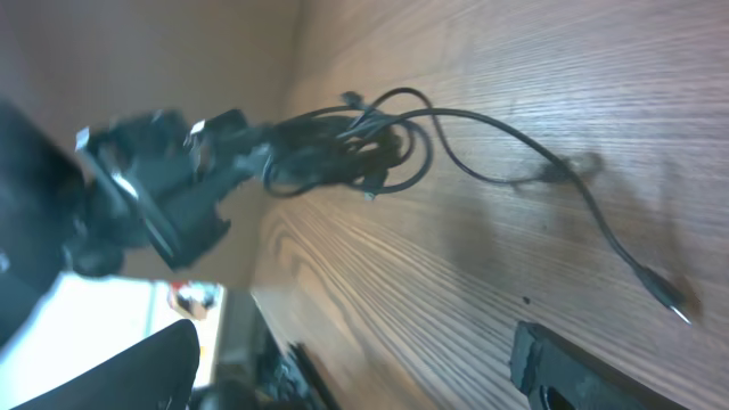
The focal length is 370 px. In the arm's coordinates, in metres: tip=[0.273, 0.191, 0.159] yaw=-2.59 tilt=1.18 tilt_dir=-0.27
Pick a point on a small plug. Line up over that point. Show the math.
Small plug: pixel (658, 286)
Spot straight below the gripper: (664, 333)
Offset right in the image ≈ 0.003 m
Offset up in the image ≈ 0.023 m
Image right, in the arm's axes = (cos(yaw), sin(yaw)) = (cos(-2.59), sin(-2.59)) = (-0.852, -0.524)
Image up, in the arm's axes = (-sin(yaw), cos(yaw)) = (0.524, -0.852)
Move = offset right × image right + offset up × image up = 0.003 × (-0.852, -0.524) + 0.023 × (0.524, -0.852) = (0.009, -0.021) m
New position = tip + move = (0.273, 0.191) + (0.009, -0.021) = (0.282, 0.170) m
Distance to move = √(0.009² + (-0.021)²) = 0.023 m
Lined up before moving (within 0.02 m)? 0.023 ≥ 0.02, so no
